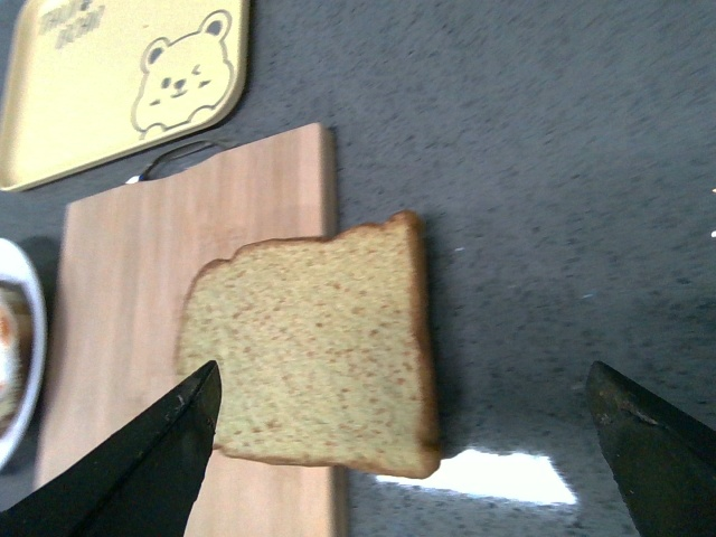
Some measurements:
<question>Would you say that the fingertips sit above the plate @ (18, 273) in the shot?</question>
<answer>No.</answer>
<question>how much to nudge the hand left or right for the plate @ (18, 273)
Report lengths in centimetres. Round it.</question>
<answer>About 27 centimetres to the left, I think.</answer>
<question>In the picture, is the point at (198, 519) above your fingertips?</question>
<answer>No.</answer>
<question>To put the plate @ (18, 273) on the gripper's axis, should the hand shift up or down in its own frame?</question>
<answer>Shift down.</answer>
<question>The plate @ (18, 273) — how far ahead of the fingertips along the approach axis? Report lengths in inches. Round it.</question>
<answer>Approximately 9 inches.</answer>
